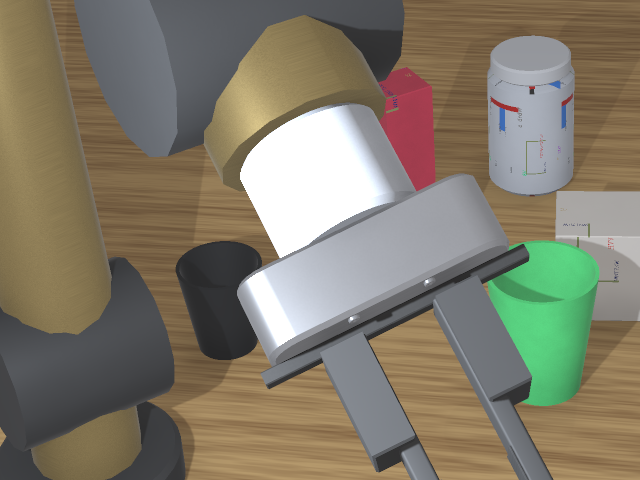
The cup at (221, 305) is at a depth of 133 cm.
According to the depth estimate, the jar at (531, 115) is 149 cm from the camera.
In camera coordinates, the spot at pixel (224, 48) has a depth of 70 cm.
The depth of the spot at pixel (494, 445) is 126 cm.
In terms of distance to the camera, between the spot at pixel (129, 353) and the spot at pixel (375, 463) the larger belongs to the spot at pixel (129, 353).
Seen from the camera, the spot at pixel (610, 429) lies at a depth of 127 cm.
